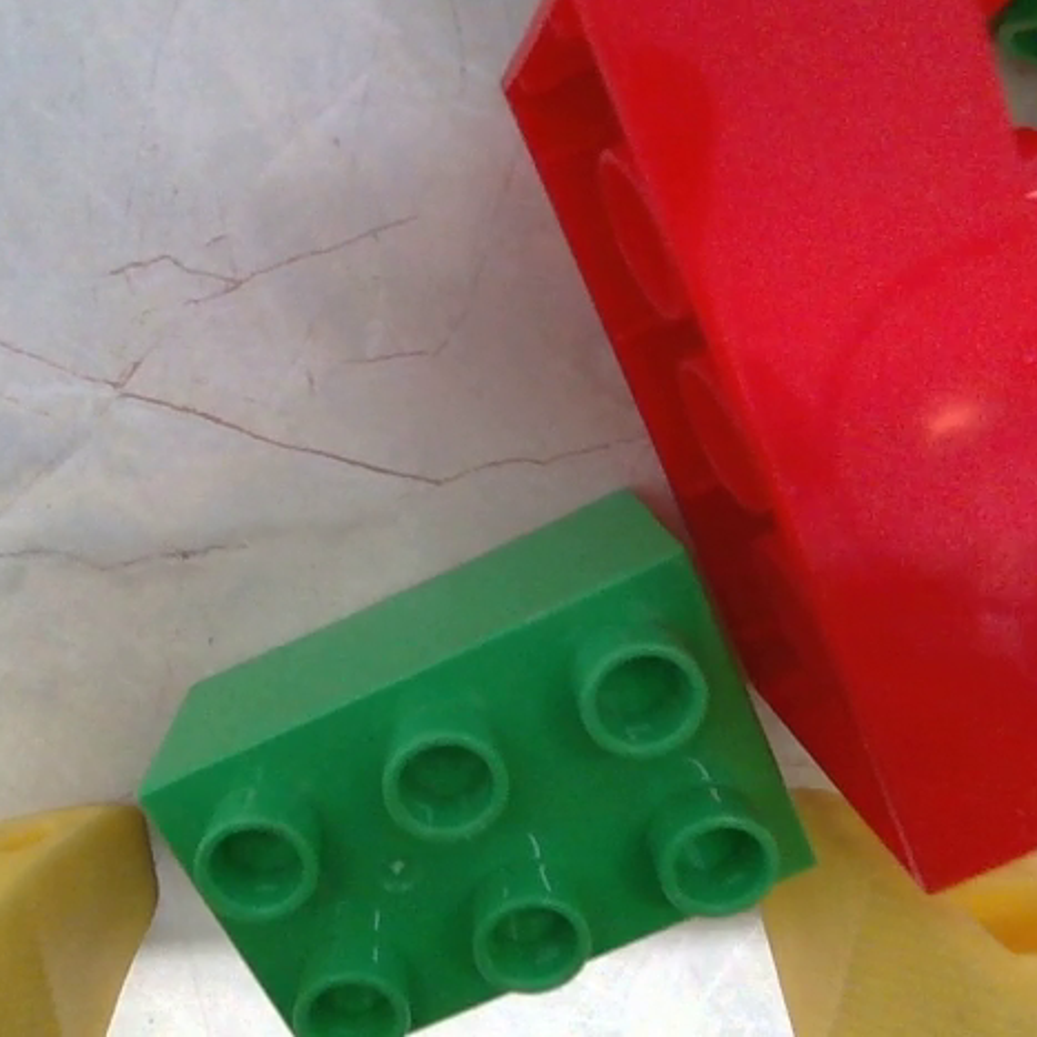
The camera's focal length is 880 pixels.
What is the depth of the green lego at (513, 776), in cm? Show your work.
True size ≈ 4.5 cm
Edges: (216, 912), (737, 674)
Size in pixels = √((737 - 216)² + (912 - 674)²) = 573 px
Depth = focal length × true size / size in pixels = 880 × 4.5 / 573 = 6.9 cm
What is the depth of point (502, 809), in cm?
7.0
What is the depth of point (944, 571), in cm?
5.3
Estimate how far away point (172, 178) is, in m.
0.075
